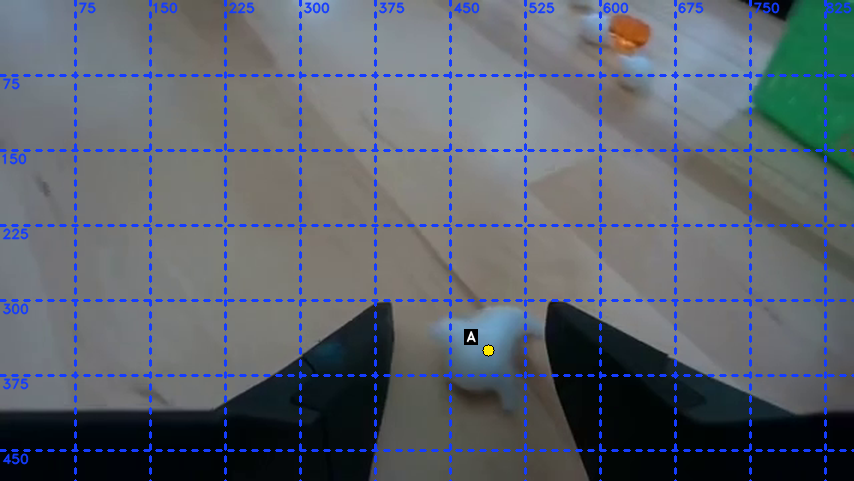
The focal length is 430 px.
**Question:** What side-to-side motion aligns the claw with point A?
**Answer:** 0.003 meters right.

